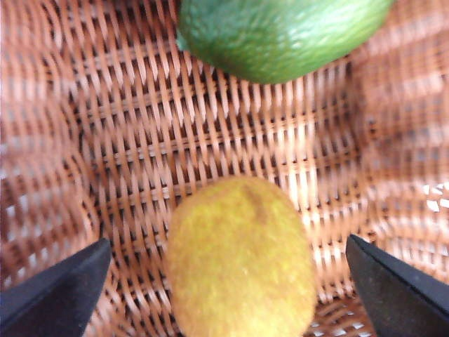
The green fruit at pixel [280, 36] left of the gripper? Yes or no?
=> No
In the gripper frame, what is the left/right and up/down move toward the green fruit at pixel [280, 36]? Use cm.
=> 1.6 cm right, 7.5 cm up
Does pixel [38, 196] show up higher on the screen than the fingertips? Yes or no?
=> Yes
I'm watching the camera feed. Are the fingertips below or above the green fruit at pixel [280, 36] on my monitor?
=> Below
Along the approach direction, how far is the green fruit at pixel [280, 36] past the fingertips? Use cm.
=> 0.7 cm
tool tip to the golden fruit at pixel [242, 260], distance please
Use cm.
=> 1.7 cm
